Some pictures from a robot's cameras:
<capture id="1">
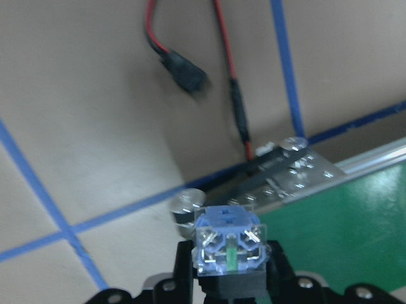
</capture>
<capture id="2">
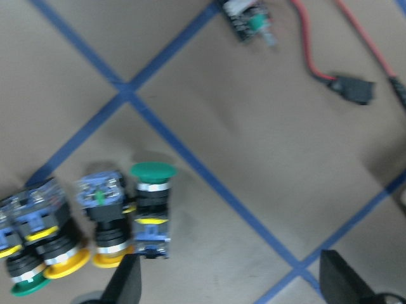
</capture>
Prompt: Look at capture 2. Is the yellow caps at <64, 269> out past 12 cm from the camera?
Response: Yes

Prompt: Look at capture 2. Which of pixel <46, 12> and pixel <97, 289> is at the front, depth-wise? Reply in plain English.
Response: Closer: pixel <46, 12>

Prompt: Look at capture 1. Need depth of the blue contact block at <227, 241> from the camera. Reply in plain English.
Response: Somewhere near 13.5 cm.

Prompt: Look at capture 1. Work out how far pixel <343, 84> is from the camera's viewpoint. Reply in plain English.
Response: It's 27.6 cm away.

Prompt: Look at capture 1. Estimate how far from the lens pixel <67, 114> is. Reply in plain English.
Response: About 23.9 cm.

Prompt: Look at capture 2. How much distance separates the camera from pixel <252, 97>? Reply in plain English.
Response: Its depth is about 26.5 cm.

